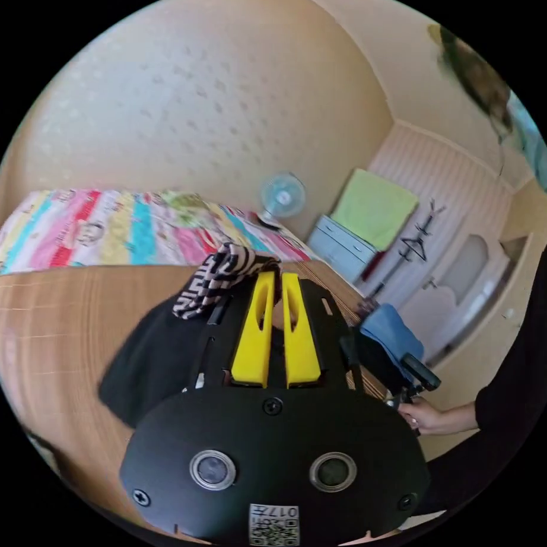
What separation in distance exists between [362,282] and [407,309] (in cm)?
66.0

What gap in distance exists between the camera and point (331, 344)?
0.072 meters

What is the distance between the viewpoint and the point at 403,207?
1.397 meters

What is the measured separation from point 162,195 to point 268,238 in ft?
2.287

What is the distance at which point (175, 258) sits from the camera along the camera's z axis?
50.3cm

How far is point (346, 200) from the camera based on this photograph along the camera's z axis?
71.60 inches

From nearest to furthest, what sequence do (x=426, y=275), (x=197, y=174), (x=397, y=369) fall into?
(x=397, y=369), (x=197, y=174), (x=426, y=275)

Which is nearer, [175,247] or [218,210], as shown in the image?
[175,247]

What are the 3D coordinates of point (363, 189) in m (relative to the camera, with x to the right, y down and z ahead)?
(1.044, -0.992, 1.658)

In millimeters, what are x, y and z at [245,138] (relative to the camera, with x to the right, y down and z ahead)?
(-192, -877, 881)

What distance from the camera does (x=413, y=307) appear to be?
60.11 inches

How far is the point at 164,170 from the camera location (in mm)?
743

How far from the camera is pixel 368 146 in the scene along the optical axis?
148.3 centimetres

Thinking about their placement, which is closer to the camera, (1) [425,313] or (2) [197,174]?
(2) [197,174]

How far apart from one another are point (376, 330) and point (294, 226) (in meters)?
1.487

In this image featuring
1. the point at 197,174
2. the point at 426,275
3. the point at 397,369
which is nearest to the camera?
the point at 397,369

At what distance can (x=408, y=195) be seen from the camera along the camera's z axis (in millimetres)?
1336

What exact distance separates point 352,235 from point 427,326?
4.702 ft

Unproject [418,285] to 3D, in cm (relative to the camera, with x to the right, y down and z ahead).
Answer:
(165.5, 13.2, 148.0)

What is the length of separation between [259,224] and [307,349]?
3.847 ft

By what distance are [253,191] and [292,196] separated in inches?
13.10

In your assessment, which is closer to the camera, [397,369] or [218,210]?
[397,369]

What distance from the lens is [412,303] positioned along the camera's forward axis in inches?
60.29
